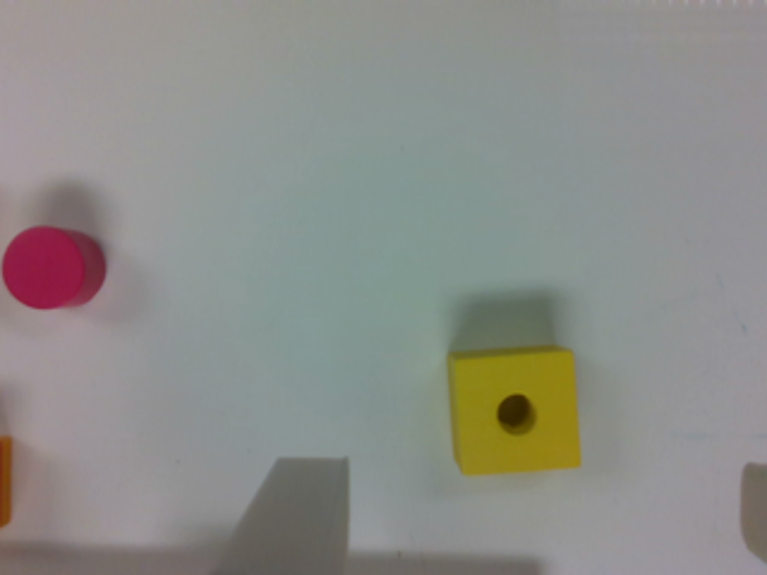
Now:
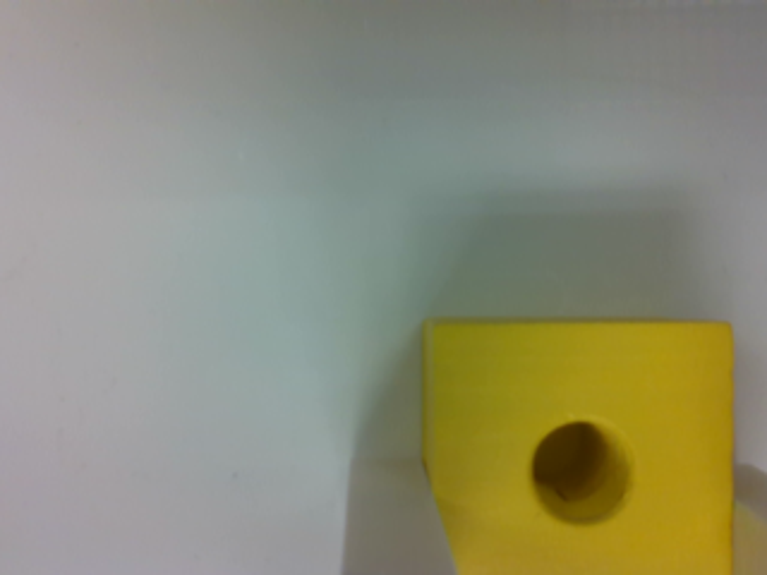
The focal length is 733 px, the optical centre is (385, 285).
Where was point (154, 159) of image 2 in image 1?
[332, 274]
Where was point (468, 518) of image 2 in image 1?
[472, 431]
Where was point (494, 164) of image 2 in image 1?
[486, 279]
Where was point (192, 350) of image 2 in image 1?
[348, 360]
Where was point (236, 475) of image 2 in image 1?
[366, 417]
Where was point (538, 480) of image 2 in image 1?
[500, 418]
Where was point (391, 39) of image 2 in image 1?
[440, 222]
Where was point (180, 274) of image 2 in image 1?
[343, 326]
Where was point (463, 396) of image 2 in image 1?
[471, 383]
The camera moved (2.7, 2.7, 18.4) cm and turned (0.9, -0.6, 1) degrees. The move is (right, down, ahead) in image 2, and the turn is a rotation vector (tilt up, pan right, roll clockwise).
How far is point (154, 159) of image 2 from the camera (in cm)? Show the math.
Same point in image 1: (332, 274)
Lens distortion: small
Without the rotation = (332, 274) rotated by (-0.9, 0.6, -1) degrees = (340, 286)
Disparity in x = 340 - 154 = 186 px
Pixels from centre = 340 - 385 = -45 px
Depth = (focal length × move right - pixels from centre × move ahead) / disparity = (733 × 2.7 - (-45) × 18.4) / 186 = (1979.1 - (-828)) / 186 = 2807.1 / 186 = 15.1 cm
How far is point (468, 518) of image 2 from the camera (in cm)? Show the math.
Same point in image 1: (472, 431)
Lens distortion: small
Without the rotation = (472, 431) rotated by (-0.9, 0.6, -1) degrees = (483, 442)
Disparity in y = 442 - 518 = -76 px
Pixels from centre = 442 - 285 = 157 px
Depth = (focal length × move down - pixels from centre × move ahead) / disparity = (733 × 2.7 - 157 × 18.4) / (-76) = (1979.1 - 2888.8) / (-76) = -909.7 / (-76) = 12.0 cm
